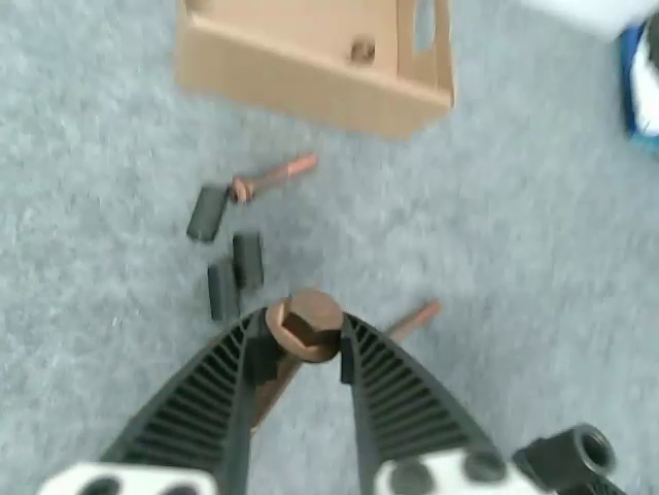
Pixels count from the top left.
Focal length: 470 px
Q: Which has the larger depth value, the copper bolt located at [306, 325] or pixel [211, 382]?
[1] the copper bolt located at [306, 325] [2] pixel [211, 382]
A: [1]
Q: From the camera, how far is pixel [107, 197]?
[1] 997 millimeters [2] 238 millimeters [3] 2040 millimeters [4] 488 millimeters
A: [2]
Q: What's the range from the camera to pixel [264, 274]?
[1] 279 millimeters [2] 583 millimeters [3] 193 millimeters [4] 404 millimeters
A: [1]
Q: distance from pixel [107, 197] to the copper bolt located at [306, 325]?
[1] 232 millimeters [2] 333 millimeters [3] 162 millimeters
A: [3]
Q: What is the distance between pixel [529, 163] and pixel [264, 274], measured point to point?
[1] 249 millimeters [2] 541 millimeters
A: [1]
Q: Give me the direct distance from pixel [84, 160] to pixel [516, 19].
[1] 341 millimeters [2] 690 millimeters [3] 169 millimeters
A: [1]
